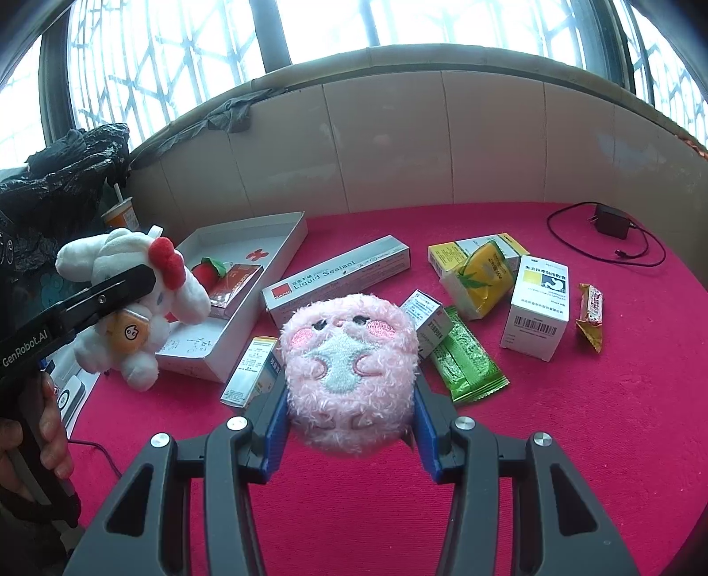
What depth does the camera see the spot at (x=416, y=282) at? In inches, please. 12.0 in
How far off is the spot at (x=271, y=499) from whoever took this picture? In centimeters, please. 15.2 cm
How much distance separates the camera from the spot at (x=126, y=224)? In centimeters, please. 42.7 cm
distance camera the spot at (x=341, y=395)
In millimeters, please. 91 mm
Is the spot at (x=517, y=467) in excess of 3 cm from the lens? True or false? True
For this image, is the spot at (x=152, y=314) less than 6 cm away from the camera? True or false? False
